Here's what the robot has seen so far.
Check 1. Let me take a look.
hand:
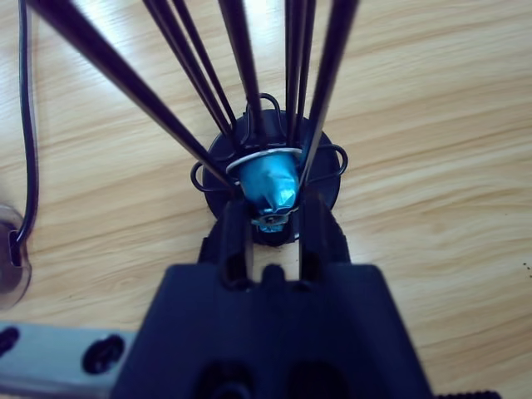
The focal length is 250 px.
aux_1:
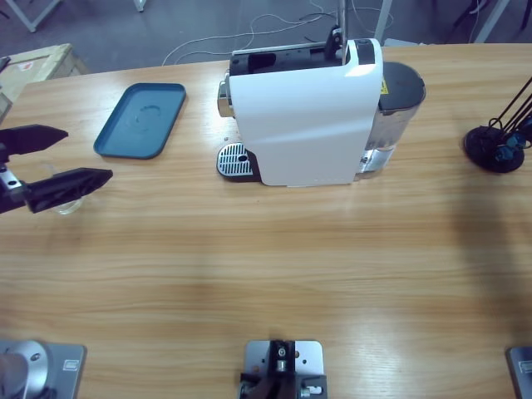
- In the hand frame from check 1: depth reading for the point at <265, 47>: 0.22 meters
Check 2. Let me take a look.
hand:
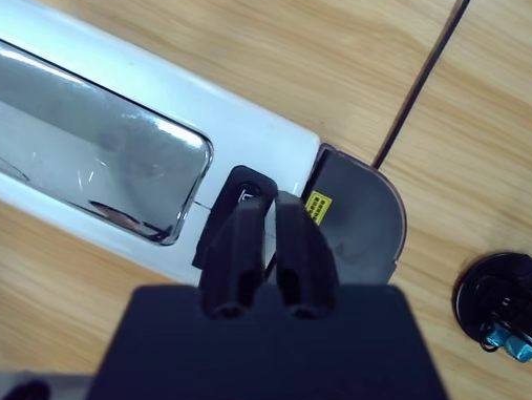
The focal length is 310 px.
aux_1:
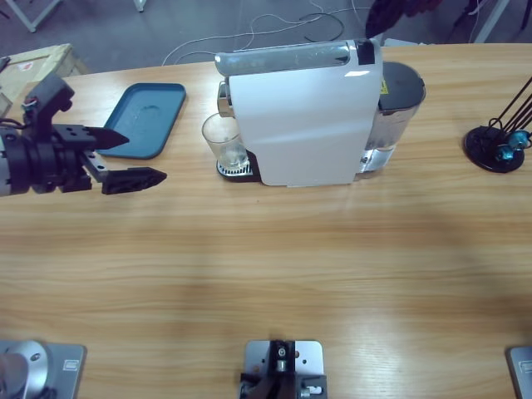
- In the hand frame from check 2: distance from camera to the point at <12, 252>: 0.36 meters
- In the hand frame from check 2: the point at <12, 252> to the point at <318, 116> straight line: 0.38 meters
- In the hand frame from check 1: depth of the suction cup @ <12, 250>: 0.20 meters
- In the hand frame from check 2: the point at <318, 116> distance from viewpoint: 0.34 meters
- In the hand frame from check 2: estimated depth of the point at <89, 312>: 0.36 meters
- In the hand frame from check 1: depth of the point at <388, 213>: 0.20 meters
